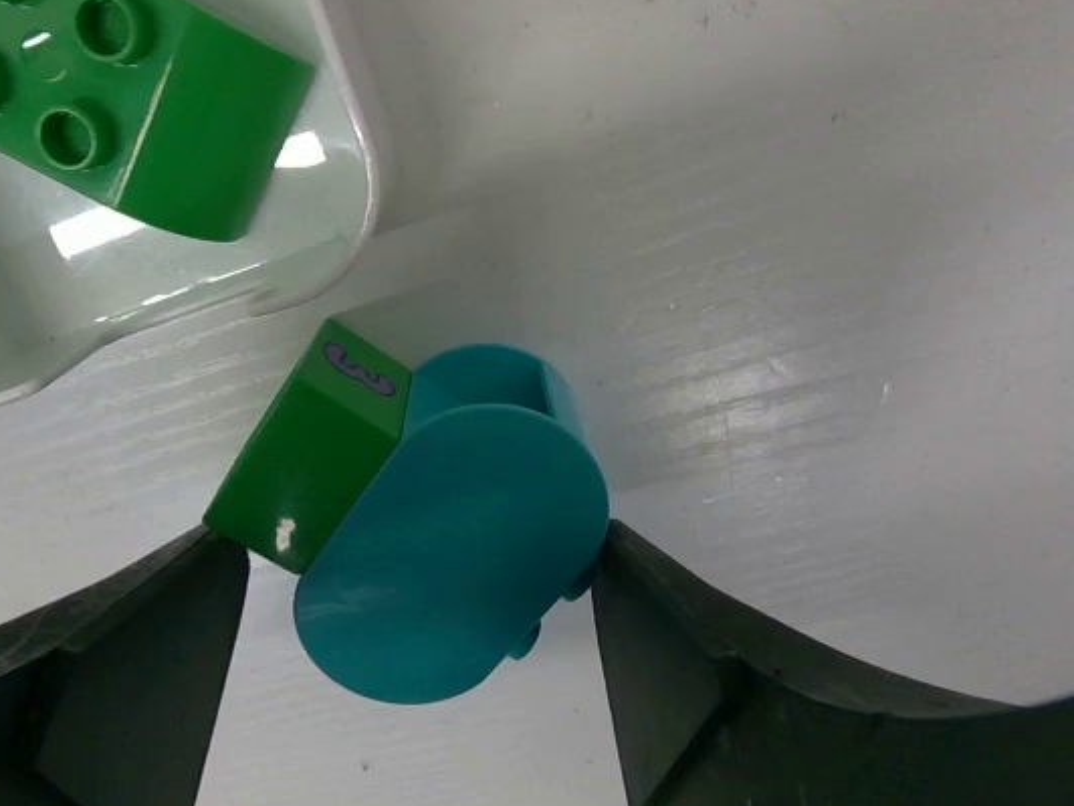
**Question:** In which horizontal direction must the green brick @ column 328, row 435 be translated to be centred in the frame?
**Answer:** right

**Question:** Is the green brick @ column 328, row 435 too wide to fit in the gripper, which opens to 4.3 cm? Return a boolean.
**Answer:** false

